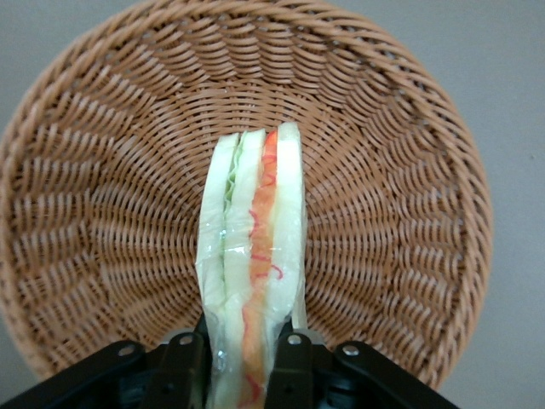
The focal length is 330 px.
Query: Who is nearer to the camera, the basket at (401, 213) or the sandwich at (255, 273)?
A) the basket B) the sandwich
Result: B
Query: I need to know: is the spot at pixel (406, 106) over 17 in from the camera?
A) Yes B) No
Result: B
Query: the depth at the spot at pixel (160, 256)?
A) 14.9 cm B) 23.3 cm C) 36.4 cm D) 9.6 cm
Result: B
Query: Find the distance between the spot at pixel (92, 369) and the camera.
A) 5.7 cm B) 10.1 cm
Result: B
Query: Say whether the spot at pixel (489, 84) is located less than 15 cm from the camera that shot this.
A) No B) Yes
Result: A
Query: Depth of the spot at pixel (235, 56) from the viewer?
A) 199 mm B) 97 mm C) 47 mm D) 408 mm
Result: A
